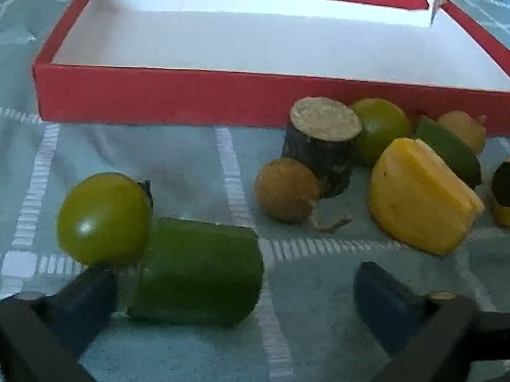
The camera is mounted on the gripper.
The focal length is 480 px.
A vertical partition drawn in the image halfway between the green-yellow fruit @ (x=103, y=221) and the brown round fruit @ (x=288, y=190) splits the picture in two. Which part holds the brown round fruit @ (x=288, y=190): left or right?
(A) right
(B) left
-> A
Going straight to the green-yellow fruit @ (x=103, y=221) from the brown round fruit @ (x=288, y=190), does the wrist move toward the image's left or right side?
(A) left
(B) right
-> A
